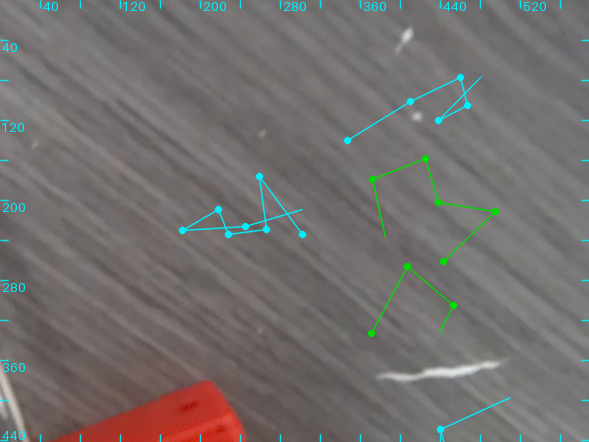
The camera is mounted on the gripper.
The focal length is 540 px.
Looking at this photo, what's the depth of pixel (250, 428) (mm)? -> Roughly 98 millimeters
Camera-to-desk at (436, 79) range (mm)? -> Roughly 108 millimeters
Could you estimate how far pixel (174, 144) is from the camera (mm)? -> Roughly 92 millimeters
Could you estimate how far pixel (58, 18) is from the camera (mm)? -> Roughly 85 millimeters
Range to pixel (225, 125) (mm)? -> Roughly 95 millimeters
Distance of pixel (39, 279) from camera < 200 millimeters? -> Yes
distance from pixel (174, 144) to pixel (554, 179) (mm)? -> Roughly 70 millimeters
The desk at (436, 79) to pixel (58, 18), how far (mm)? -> Roughly 66 millimeters
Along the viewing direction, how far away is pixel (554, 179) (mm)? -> Roughly 117 millimeters
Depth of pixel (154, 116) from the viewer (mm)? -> Roughly 91 millimeters
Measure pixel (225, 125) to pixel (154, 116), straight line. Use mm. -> Roughly 12 millimeters
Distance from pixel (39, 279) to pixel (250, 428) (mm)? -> Roughly 46 millimeters
